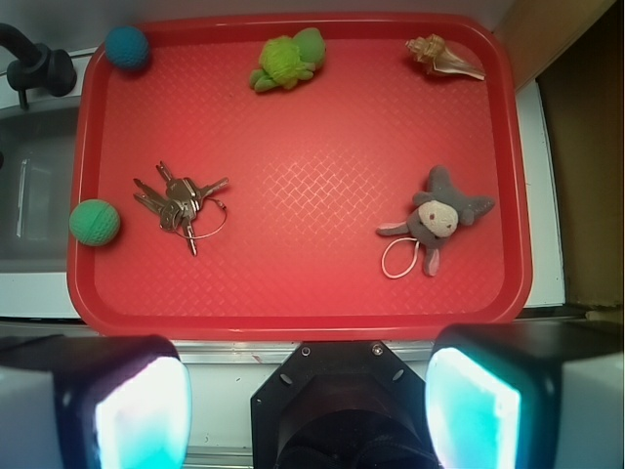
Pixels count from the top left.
Prompt: What's the depth of the surface at column 41, row 322 in this frame?
Response: 312 millimetres.

